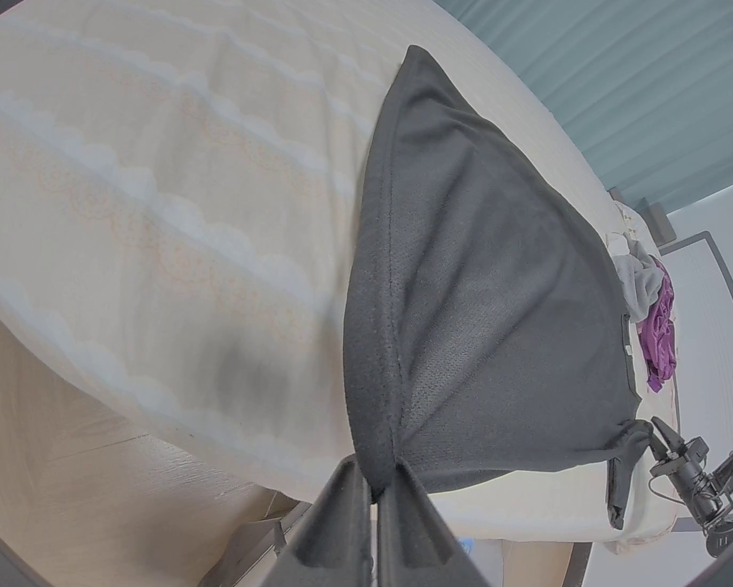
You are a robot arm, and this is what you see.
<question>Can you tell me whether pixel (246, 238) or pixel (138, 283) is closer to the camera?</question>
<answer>pixel (138, 283)</answer>
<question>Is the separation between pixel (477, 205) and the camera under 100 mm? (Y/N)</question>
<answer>N</answer>
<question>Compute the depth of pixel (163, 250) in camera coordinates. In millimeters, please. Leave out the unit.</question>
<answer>103</answer>
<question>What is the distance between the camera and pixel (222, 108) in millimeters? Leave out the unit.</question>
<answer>140</answer>
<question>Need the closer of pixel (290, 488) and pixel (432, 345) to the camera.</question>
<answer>pixel (290, 488)</answer>
